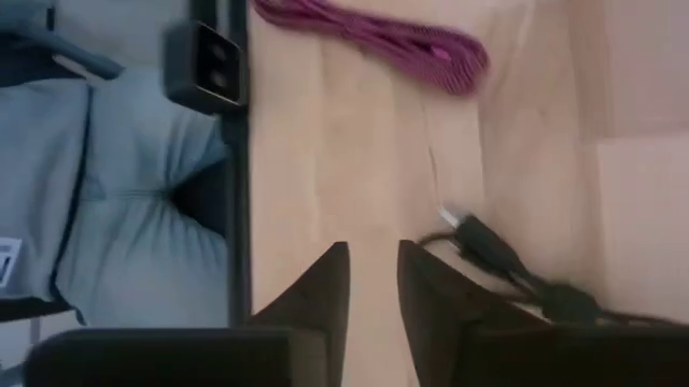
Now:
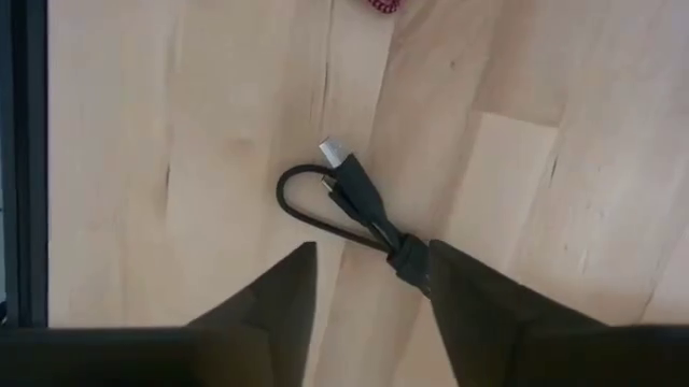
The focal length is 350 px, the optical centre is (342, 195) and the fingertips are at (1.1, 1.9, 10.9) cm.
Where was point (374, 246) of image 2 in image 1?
[524, 301]
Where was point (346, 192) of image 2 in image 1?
[473, 248]
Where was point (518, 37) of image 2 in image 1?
[602, 67]
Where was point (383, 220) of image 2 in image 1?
[522, 271]
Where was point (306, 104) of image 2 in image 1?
[420, 183]
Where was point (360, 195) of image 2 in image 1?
[488, 248]
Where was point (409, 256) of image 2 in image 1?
[565, 305]
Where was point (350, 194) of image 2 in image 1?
[478, 248]
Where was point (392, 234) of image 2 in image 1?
[538, 286]
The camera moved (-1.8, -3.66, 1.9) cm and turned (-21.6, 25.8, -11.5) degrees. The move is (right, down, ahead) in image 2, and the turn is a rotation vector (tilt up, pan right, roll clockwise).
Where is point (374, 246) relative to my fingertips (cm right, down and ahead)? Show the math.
Match in image 1: (524, 301)
Lens distortion: small
With the camera's turn undone = (524, 301) rotated by (21.6, -25.8, 11.5) degrees = (339, 175)
Disparity in y = 175 - 246 = -71 px
Pixels from centre = 175 - 195 = -20 px
Depth = (focal length × move down - pixels from centre × move ahead) / disparity = (350 × (-3.66) - (-20) × 1.9) / (-71) = (-1281 - (-38)) / (-71) = -1243 / (-71) = 17.5 cm
Right of the camera = (x - centre x) × depth / focal length = (374 - 342) × 17.5 / 350 = 1.6 cm
Down from the camera = (y - centre y) × depth / focal length = (246 - 195) × 17.5 / 350 = 2.5 cm
From the fingertips = (right, down, depth) - fingertips = (1.6, 2.5, 17.5) - (1.1, 1.9, 10.9) = (0.5, 0.6, 6.6) cm
Would closing now pinch that exact spot? no
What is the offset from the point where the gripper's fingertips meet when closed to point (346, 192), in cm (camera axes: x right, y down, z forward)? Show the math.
Match in image 1: (473, 248)
Lens distortion: small
With the camera's turn undone = (473, 248) rotated by (21.6, -25.8, 11.5) degrees = (310, 122)
Disparity in y = 122 - 192 = -70 px
Pixels from centre = 122 - 195 = -73 px
Depth = (focal length × move down - pixels from centre × move ahead) / disparity = (350 × (-3.66) - (-73) × 1.9) / (-70) = (-1281 - (-138.7)) / (-70) = -1142.3 / (-70) = 16.3 cm
Right of the camera = (x - centre x) × depth / focal length = (346 - 342) × 16.3 / 350 = 0.2 cm
Down from the camera = (y - centre y) × depth / focal length = (192 - 195) × 16.3 / 350 = -0.1 cm
From the fingertips = (right, down, depth) - fingertips = (0.2, -0.1, 16.3) - (1.1, 1.9, 10.9) = (-0.9, -2.0, 5.4) cm
Would closing now pinch that exact spot? no
